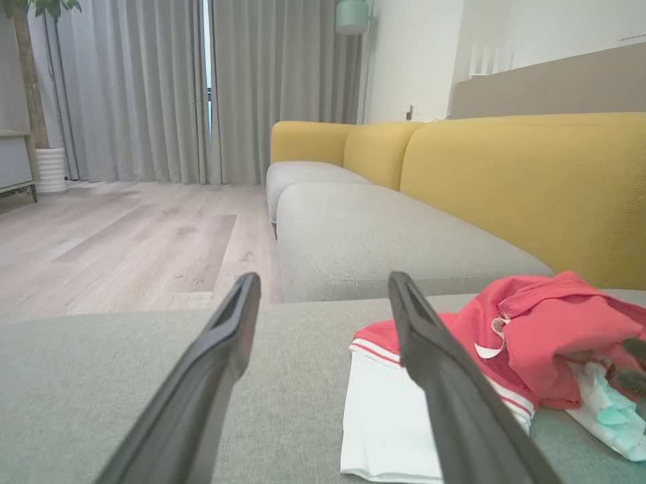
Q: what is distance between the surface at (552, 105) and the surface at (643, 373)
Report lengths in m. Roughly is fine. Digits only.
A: 1.26
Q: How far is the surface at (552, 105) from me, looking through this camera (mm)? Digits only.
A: 1173
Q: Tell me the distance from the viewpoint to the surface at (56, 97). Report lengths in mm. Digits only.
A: 2964
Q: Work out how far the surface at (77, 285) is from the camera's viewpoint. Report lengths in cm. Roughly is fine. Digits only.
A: 119
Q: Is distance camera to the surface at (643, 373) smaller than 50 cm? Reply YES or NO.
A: YES
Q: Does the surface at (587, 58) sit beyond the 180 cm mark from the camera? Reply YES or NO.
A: NO
